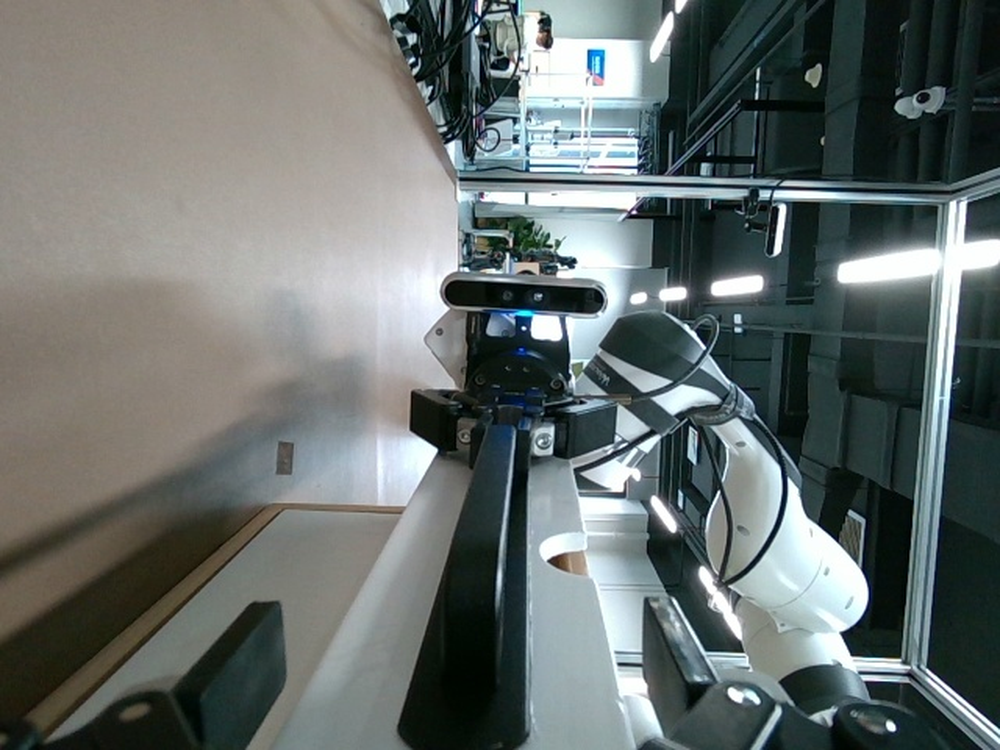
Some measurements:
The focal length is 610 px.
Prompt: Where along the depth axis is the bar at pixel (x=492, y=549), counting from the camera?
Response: 0.155 m

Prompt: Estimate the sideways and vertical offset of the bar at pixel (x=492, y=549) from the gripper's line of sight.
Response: right 0.007 m and up 0.020 m

